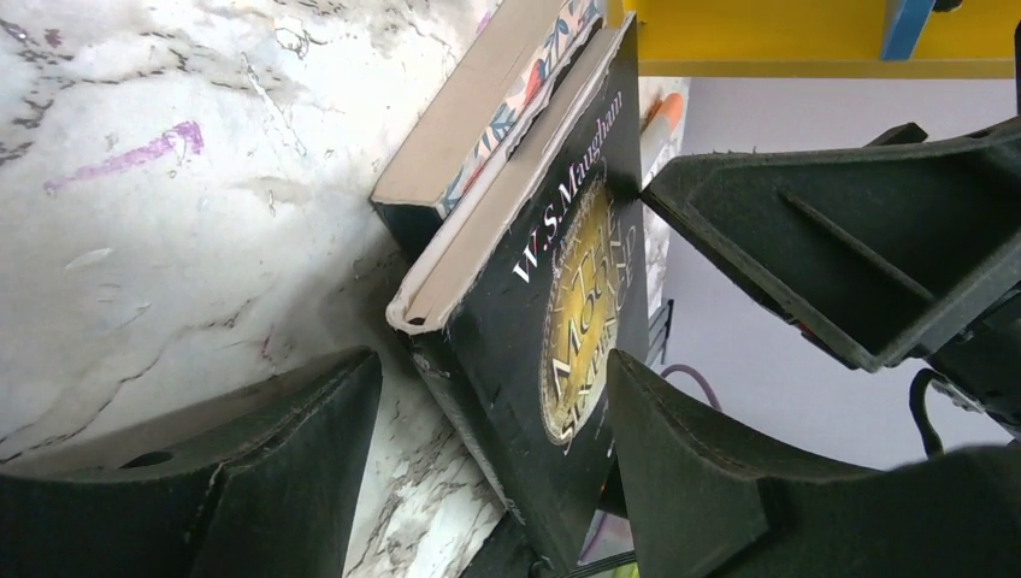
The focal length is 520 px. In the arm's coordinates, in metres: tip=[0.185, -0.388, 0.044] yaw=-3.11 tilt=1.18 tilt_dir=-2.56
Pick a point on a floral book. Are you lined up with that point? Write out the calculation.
Floral book: pixel (490, 99)
Spot straight below the gripper: (490, 361)
Error right in the picture ≈ 0.025 m
Error up in the picture ≈ 0.070 m
Picture right, in the arm's axes = (cos(yaw), sin(yaw)) = (cos(-3.11), sin(-3.11)) = (-1.000, -0.032)
Picture up, in the arm's axes = (-sin(yaw), cos(yaw)) = (0.032, -1.000)
Move = error right * picture right + error up * picture up = 0.025 * (-1.000, -0.032) + 0.070 * (0.032, -1.000) = (-0.023, -0.071) m
New position = tip + move = (0.185, -0.388) + (-0.023, -0.071) = (0.162, -0.459) m
Distance to move = sqrt((-0.023)^2 + (-0.071)^2) = 0.075 m
Lined up (within 0.02 m)? 0.075 >= 0.02, so no
